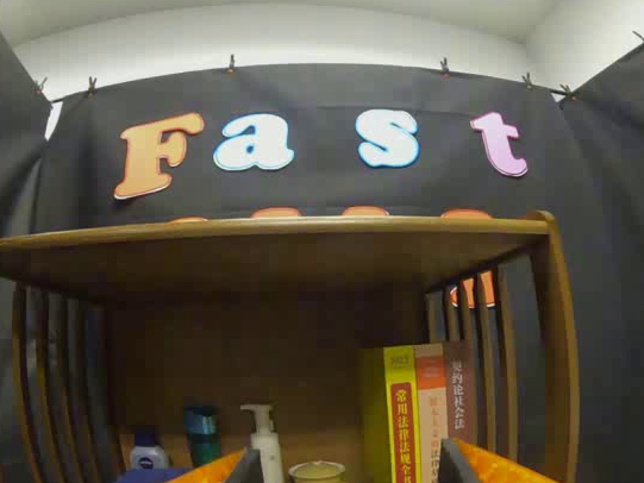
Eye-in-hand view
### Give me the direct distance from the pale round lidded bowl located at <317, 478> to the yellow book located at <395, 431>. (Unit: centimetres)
16.7 cm

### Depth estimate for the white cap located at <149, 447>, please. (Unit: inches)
19.9 in

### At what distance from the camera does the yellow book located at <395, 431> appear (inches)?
17.2 in

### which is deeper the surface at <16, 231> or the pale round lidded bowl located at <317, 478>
The surface at <16, 231>

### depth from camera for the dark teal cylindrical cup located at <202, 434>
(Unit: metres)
0.520 m

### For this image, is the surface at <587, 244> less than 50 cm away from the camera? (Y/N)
N

